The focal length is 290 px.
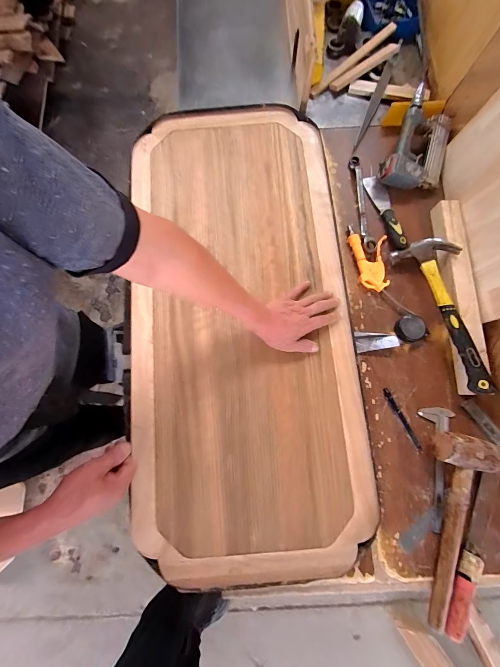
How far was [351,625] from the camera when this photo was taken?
1126 millimetres

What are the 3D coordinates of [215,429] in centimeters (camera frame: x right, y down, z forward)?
(-6.8, 18.6, 56.2)

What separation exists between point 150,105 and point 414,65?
4.631 feet

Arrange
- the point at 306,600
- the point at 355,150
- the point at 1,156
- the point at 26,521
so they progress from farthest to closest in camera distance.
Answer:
the point at 306,600
the point at 355,150
the point at 26,521
the point at 1,156

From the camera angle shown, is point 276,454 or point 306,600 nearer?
point 276,454

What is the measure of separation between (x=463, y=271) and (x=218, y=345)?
541mm

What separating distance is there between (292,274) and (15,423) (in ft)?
1.687

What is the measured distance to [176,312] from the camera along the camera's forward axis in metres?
0.595

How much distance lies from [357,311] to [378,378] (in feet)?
0.490

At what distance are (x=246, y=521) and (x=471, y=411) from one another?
1.609 feet

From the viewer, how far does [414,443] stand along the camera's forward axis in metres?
0.570

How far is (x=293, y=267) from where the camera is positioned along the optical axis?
0.618 meters

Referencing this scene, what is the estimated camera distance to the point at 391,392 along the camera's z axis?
0.592 metres

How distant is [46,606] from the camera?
3.933 feet

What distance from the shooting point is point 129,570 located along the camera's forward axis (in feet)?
4.063

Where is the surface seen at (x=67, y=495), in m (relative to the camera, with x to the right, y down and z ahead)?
(-0.241, 0.214, 0.380)

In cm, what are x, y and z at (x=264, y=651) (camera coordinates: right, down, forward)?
(5.6, 126.1, 114.3)

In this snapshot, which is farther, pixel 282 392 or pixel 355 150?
pixel 355 150

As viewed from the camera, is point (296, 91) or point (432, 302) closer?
point (432, 302)

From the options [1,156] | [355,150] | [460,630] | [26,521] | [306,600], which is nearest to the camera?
[1,156]

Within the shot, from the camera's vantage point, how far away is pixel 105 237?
26.9 centimetres

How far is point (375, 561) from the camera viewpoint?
0.528 metres

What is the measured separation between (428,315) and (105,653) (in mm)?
1702
